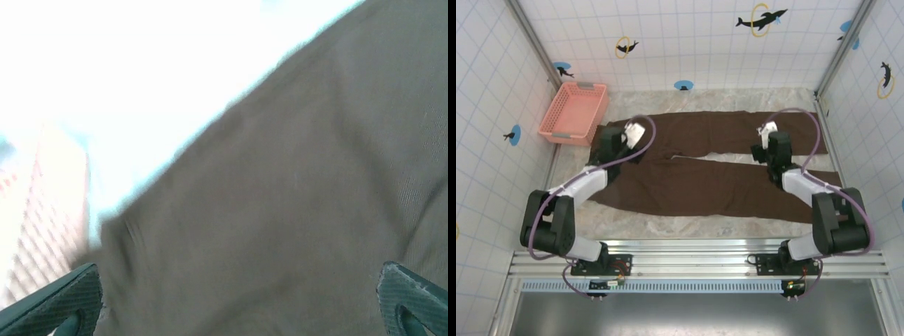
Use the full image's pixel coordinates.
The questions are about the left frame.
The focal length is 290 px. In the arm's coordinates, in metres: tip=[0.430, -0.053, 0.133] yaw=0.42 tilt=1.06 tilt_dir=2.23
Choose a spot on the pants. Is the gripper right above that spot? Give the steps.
Pants: at (295, 192)
Spot straight below the gripper: (316, 317)
Offset right in the image ≈ -0.002 m
Offset up in the image ≈ 0.097 m
Image right, in the arm's axes = (cos(yaw), sin(yaw)) = (cos(0.42), sin(0.42)) = (0.913, 0.408)
Image up, in the arm's axes = (-sin(yaw), cos(yaw)) = (-0.408, 0.913)
Move = offset right × image right + offset up × image up = -0.002 × (0.913, 0.408) + 0.097 × (-0.408, 0.913) = (-0.041, 0.088) m
Goal = tip + move = (0.430, -0.053) + (-0.041, 0.088) = (0.389, 0.035) m
Distance to move = √((-0.041)² + 0.088²) = 0.097 m
Lined up (within 0.02 m)? 0.097 ≥ 0.02, so no
